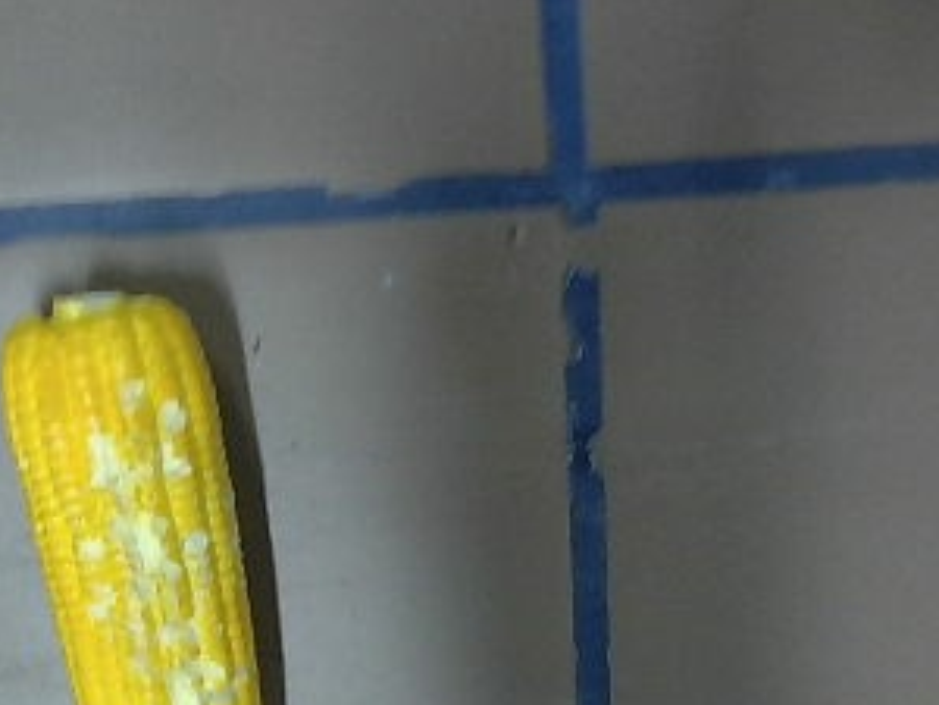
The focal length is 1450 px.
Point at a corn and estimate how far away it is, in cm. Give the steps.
Position in the image: (111, 415)
Edges: (64, 647), (249, 602)
Apparent size = sqrt((249 - 64)^2 + (647 - 602)^2) = 190 px
Actual size ≈ 4.7 cm
Distance = focal length * actual size / apparent size = 1450 * 4.7 / 190 = 35.9 cm
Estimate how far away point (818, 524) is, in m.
0.397
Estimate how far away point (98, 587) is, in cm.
35.2
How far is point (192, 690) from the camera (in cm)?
36.3
